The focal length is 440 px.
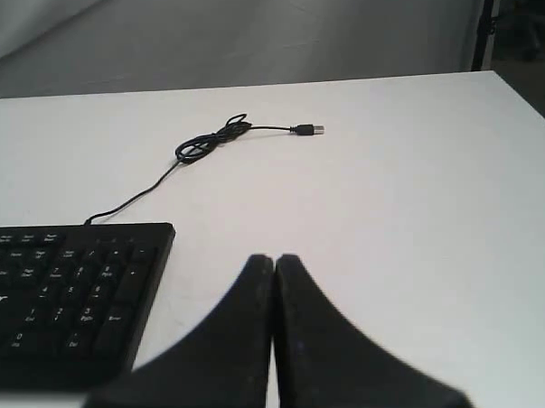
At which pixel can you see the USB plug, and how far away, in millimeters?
[306,130], 499 millimeters

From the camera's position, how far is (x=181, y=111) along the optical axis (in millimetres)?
574

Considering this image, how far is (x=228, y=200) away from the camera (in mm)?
408

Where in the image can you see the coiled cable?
[210, 144]

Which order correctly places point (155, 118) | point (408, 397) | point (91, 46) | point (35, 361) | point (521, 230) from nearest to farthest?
point (408, 397) < point (35, 361) < point (521, 230) < point (155, 118) < point (91, 46)

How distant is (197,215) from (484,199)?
9.84 inches

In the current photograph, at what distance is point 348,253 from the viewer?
34.5cm

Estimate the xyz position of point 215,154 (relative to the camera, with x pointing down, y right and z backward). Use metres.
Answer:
(-0.053, -0.061, -0.477)

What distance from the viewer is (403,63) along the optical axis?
1.069 m

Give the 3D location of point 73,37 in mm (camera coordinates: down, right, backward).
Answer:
(-400, -477, -1057)

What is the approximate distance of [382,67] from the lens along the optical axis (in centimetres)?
107.7

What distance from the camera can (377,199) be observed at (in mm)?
398

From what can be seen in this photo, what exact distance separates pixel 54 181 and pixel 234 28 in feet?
2.340

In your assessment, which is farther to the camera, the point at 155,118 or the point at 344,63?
the point at 344,63

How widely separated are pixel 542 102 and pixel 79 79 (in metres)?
2.004

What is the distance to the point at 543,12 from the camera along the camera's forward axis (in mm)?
2569

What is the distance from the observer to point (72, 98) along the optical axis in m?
0.630

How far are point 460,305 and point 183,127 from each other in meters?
0.368

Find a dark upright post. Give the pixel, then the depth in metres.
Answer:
(485, 27), 0.954 metres

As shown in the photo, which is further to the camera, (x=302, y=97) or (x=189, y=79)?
(x=189, y=79)

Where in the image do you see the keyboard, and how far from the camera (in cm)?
(65,294), 29.8 cm
